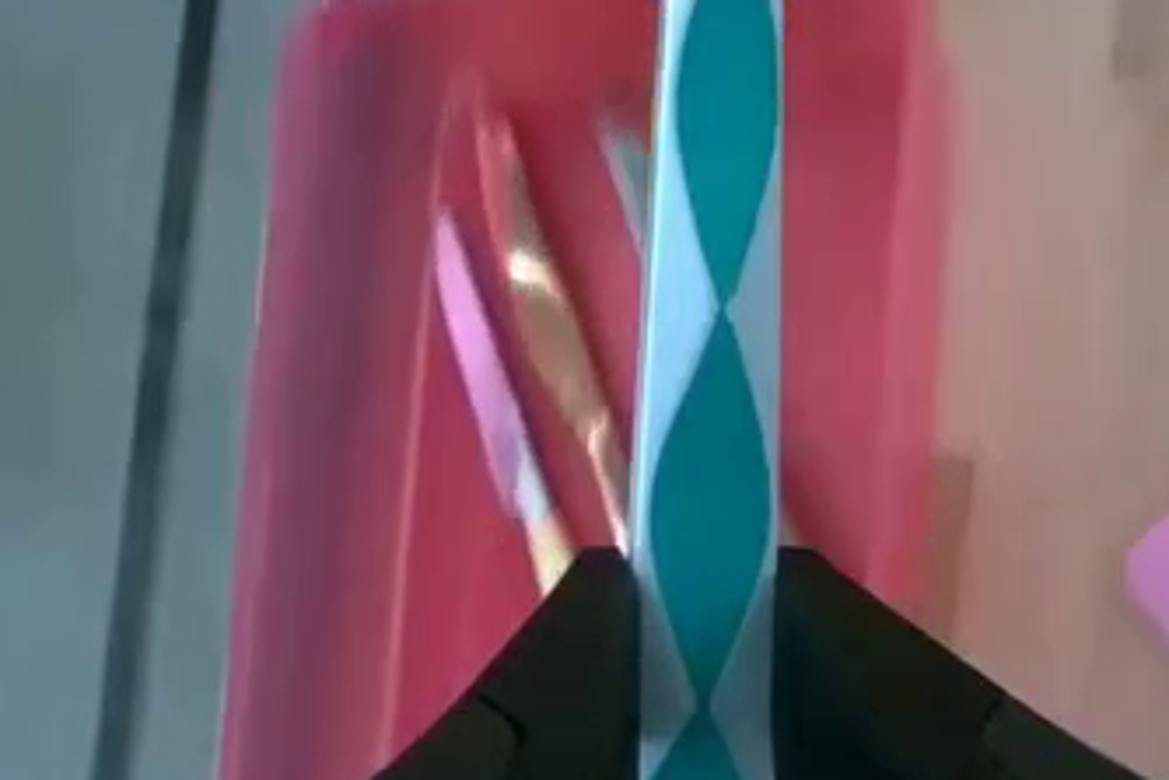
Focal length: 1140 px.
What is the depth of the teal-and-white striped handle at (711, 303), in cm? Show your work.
Physical size ≈ 1.1 cm
Endpoints: (644, 303), (773, 304)
Apparent size = √((773 - 644)² + (304 - 303)²) = 129 px
Depth = focal length · physical size / apparent size = 1140 · 1.1 / 129 = 9.7 cm
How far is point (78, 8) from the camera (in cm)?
188.9
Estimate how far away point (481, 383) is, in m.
0.361
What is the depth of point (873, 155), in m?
0.308
